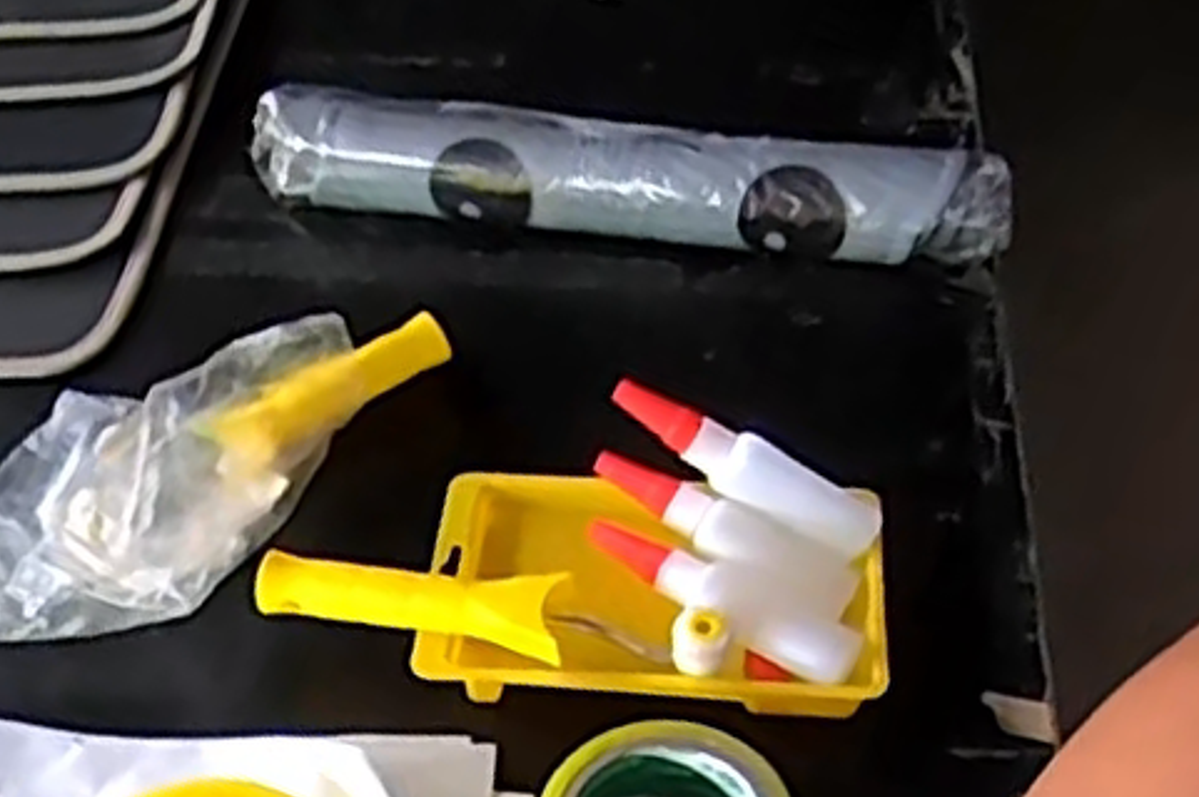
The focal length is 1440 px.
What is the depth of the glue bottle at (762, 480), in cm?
65.9
